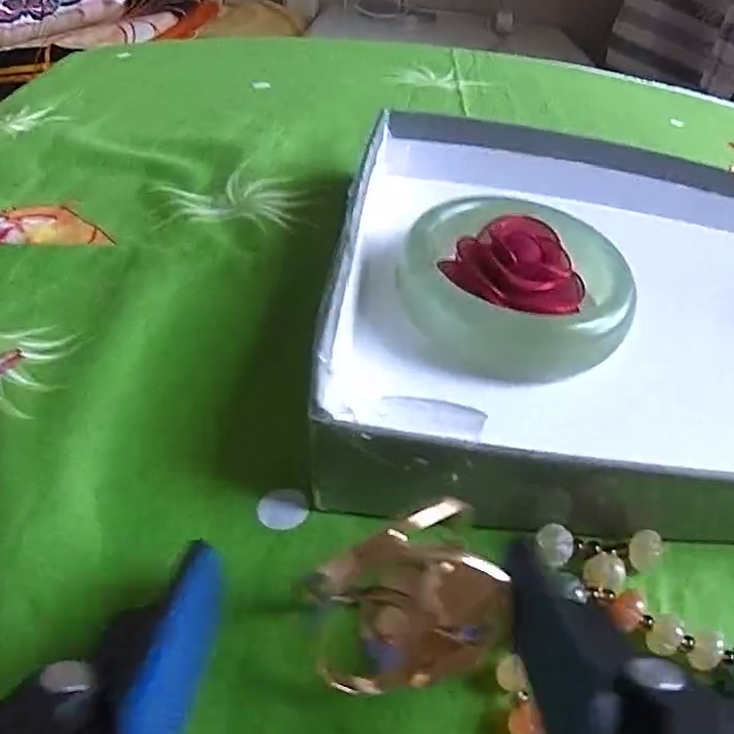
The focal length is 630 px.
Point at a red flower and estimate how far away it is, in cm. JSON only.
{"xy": [515, 261], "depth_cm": 18.4}
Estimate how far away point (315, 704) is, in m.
0.12
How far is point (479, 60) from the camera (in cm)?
40.8
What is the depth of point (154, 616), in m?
0.09
